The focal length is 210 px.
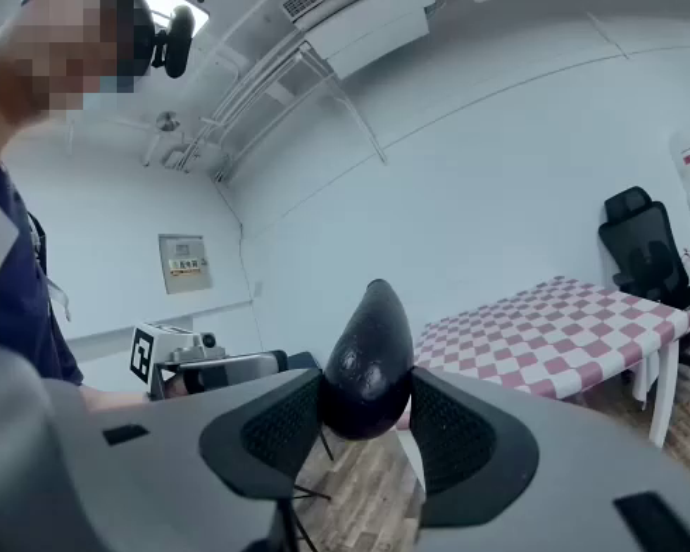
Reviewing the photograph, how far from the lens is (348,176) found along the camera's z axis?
5.319 ft

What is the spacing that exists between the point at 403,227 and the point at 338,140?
968mm

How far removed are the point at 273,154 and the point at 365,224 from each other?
4.348 ft

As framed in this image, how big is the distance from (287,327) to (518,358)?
193.5 cm

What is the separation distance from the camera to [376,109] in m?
1.44

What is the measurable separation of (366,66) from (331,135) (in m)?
0.77

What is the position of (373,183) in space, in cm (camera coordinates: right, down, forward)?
(21.3, -70.9, 152.8)

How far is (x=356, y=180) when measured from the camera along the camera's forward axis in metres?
1.59

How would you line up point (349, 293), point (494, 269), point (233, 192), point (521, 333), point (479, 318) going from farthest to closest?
point (233, 192), point (349, 293), point (494, 269), point (479, 318), point (521, 333)

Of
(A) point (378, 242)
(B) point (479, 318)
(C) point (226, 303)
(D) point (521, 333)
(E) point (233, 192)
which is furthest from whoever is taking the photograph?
(E) point (233, 192)

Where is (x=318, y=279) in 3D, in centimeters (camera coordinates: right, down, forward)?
(-22.8, 3.1, 185.1)

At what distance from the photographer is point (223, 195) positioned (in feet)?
7.26

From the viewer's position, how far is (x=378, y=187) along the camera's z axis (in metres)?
1.51

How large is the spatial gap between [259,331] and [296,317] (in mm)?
471

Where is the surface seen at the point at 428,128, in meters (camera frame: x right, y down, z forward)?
(0.597, -1.083, 1.278)

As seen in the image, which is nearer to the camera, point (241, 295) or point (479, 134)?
point (479, 134)

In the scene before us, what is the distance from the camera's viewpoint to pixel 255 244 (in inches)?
86.96

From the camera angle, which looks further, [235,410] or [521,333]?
[521,333]

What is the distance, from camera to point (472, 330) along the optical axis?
0.97 meters

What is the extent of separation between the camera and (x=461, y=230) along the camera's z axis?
4.159 feet

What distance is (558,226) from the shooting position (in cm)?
94.7

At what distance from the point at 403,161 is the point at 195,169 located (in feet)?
7.11

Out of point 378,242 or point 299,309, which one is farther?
point 299,309
